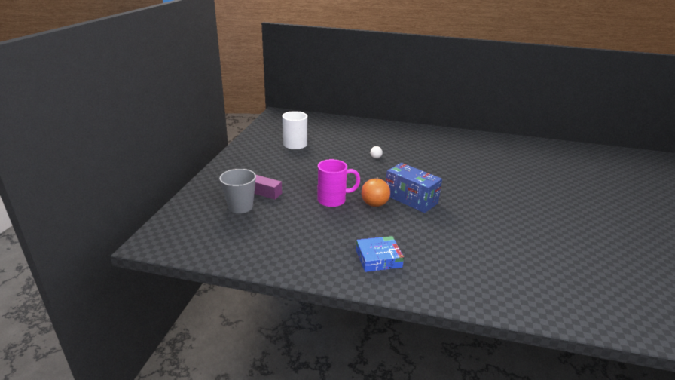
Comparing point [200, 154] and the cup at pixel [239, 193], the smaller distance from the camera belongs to the cup at pixel [239, 193].
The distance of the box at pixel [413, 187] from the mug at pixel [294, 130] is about 0.46 metres.
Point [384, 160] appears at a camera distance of 1.38 metres.
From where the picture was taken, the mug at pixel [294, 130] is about 1.39 metres away.
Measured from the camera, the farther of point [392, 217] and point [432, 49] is point [432, 49].
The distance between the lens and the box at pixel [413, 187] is 1.12 metres.
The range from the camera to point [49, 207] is 1.01 metres.
